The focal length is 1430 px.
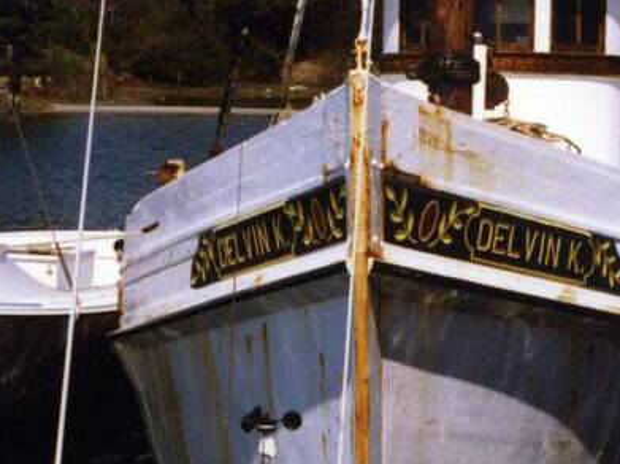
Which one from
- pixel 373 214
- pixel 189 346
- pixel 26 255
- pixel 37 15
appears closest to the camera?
pixel 373 214

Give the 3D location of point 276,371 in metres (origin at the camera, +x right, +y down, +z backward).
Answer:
(-0.22, 0.94, -9.65)

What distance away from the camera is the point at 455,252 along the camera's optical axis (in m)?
8.90

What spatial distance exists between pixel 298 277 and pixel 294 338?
53cm

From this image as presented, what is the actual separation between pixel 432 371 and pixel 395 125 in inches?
65.1

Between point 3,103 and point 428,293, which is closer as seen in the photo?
point 428,293

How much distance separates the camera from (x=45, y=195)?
131ft

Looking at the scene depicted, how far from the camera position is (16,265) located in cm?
1787

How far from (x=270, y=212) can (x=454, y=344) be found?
1.47 meters

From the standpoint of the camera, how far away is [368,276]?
344 inches

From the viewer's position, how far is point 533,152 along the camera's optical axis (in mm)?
9149

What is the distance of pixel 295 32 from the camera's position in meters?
11.0

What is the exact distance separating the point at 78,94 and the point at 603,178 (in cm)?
7159

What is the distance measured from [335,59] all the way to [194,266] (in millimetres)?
25218

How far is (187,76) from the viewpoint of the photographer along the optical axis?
7774 centimetres

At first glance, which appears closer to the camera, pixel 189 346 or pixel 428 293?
pixel 428 293

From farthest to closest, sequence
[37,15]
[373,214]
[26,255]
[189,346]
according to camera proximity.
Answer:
1. [37,15]
2. [26,255]
3. [189,346]
4. [373,214]

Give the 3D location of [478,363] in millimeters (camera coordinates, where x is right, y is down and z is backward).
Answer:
(1098, 860, -9324)

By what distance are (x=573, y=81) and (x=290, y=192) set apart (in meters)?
4.05

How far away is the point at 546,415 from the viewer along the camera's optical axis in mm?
9707

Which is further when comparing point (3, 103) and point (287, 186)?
point (3, 103)

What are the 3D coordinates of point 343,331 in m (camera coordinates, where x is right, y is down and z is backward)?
(0.21, 0.63, -8.99)

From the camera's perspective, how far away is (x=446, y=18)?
983cm
